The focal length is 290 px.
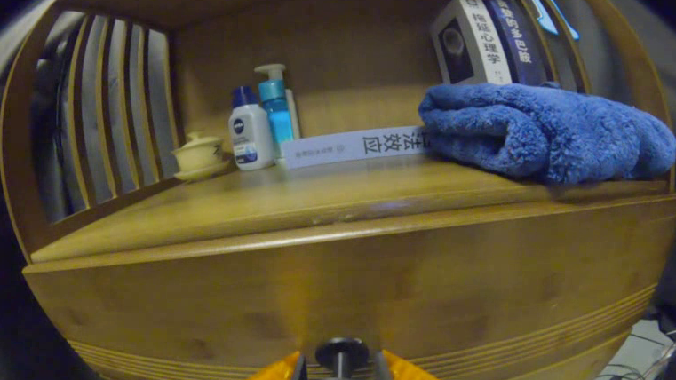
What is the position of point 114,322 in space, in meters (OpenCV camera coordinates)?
(-0.144, 0.085, 0.124)

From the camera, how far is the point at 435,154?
0.282 meters

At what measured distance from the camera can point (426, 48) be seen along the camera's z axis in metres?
0.434

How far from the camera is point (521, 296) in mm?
114

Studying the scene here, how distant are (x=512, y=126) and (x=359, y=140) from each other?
192 millimetres

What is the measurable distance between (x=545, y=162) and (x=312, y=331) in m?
0.146

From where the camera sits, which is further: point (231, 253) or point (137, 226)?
point (137, 226)

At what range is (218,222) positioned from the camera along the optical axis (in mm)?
131

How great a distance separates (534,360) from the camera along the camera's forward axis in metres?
0.118

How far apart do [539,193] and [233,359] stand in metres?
0.188

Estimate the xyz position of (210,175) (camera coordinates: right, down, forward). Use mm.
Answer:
(-183, -31, 393)

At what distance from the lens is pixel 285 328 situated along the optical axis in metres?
0.118

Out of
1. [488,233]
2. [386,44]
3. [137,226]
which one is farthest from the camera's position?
[386,44]

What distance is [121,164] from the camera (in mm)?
308

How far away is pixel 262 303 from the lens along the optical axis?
0.383 ft

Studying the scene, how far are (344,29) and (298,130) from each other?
0.231 metres

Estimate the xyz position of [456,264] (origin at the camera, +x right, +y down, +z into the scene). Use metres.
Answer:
(0.051, 0.035, 0.113)

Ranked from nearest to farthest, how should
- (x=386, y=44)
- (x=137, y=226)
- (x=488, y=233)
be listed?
(x=488, y=233) → (x=137, y=226) → (x=386, y=44)

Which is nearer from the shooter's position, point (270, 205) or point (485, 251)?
point (485, 251)

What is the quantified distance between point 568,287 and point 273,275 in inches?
6.08

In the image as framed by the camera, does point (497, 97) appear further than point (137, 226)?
No

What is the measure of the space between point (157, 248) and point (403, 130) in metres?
0.257

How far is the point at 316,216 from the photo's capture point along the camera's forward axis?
12.7 cm
